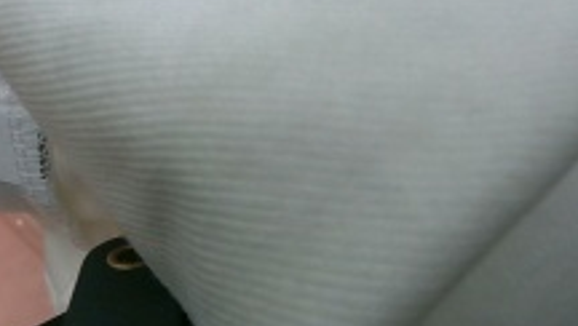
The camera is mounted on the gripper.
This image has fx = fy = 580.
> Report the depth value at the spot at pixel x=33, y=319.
Maybe 26.4 cm.
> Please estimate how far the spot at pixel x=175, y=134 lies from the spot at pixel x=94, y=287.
~2.9 cm
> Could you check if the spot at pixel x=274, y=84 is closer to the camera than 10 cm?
Yep
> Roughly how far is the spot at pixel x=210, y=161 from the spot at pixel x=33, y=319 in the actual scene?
I get 24.5 cm.
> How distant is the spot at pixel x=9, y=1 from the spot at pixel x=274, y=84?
Best guess: 3.3 cm.
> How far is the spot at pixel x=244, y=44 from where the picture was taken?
About 5.7 cm.
